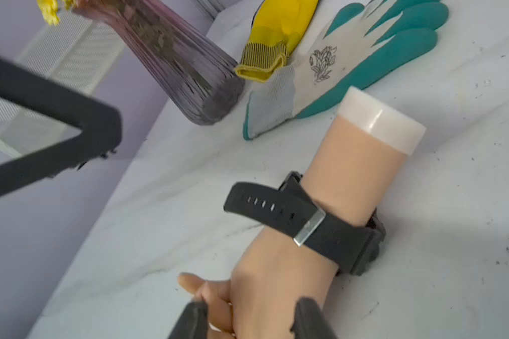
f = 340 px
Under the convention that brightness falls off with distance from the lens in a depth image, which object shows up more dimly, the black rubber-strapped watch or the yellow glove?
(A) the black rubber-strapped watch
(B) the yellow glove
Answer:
B
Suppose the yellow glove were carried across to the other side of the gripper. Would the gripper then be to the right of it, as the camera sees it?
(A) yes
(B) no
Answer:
A
